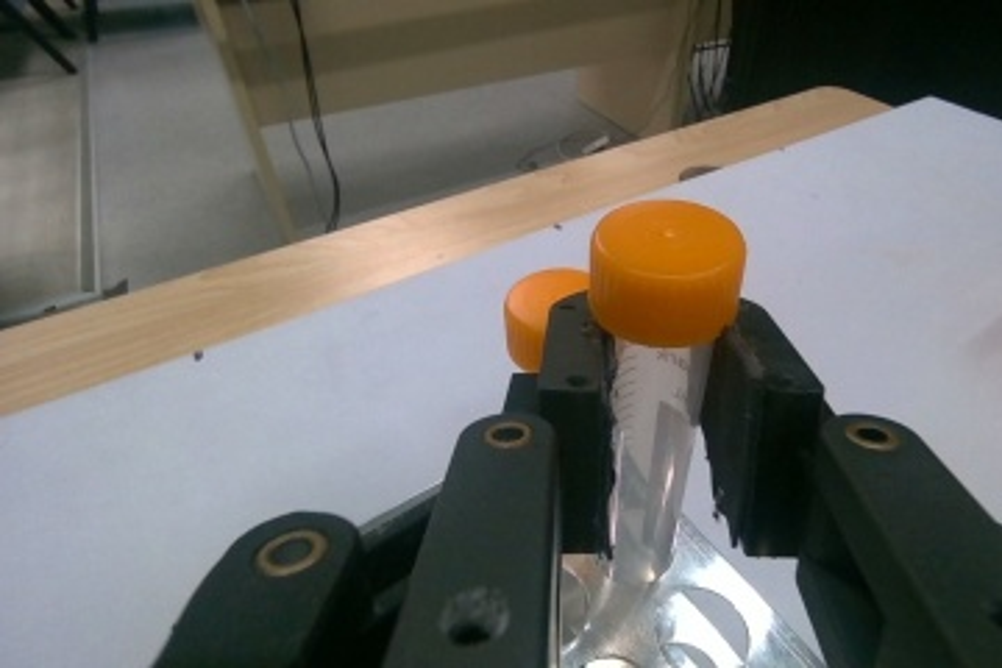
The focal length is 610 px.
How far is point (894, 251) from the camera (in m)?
0.354
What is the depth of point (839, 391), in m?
0.271
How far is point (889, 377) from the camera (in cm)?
27.8
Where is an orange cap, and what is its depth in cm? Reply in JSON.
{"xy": [666, 243], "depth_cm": 9.0}
